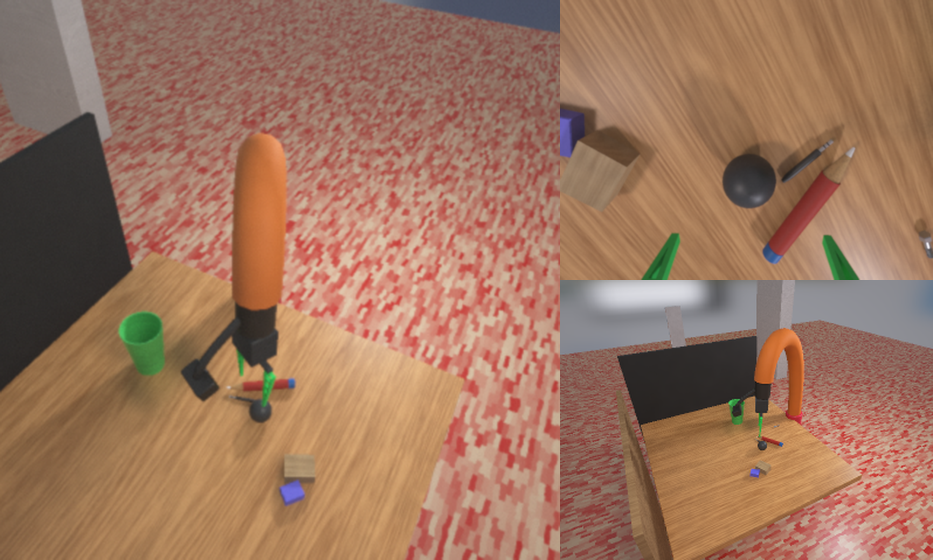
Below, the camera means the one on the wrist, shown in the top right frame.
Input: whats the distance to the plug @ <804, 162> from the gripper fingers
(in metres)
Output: 0.104
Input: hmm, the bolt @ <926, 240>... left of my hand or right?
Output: right
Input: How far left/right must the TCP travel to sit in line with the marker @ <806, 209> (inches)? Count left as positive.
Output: -1.9
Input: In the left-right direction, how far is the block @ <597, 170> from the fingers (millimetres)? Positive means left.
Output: 119
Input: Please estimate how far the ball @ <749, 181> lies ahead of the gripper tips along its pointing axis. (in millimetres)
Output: 59
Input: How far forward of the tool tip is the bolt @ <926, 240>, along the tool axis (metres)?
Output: 0.086
